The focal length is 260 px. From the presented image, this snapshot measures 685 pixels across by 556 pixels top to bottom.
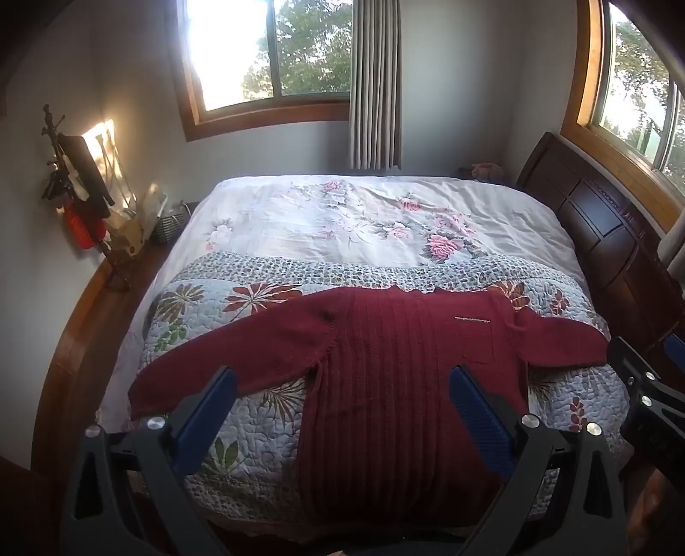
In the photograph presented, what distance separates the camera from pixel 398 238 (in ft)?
3.354

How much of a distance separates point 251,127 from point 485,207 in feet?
5.668

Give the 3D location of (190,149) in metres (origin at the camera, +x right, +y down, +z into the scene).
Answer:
(-1.320, -1.207, 1.730)

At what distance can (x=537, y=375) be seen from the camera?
493 mm

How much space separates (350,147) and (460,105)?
0.905 metres

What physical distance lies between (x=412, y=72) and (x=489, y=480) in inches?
80.83

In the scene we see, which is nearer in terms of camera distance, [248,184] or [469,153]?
[248,184]

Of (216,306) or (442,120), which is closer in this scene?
(216,306)

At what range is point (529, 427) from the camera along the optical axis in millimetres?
63

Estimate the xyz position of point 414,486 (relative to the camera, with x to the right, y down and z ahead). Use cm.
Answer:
(11.6, 32.1, 32.4)

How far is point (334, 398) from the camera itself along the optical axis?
41.3 cm

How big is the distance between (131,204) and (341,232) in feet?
8.140

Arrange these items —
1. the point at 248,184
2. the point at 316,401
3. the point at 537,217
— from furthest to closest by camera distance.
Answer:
the point at 248,184, the point at 537,217, the point at 316,401

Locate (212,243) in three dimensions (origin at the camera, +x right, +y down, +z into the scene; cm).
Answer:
(-57.9, -20.0, 104.8)

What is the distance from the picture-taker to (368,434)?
0.370m

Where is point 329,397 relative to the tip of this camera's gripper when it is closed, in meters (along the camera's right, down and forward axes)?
(-0.023, 0.149, 0.284)

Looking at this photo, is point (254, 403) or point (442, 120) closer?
point (254, 403)

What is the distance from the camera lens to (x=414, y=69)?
1245 millimetres

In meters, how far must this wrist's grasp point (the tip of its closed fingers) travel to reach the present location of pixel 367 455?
0.320

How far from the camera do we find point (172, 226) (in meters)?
2.052

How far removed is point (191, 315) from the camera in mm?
500

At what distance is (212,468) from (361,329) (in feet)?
1.298

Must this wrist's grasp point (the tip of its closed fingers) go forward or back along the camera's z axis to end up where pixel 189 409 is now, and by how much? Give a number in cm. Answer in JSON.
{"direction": "back", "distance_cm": 5.1}

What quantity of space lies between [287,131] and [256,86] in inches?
20.00

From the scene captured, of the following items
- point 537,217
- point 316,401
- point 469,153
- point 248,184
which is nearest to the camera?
point 316,401

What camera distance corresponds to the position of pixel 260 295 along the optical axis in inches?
21.93

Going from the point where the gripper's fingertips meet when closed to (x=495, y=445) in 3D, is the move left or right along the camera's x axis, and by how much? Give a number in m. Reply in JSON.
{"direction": "right", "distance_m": 0.054}
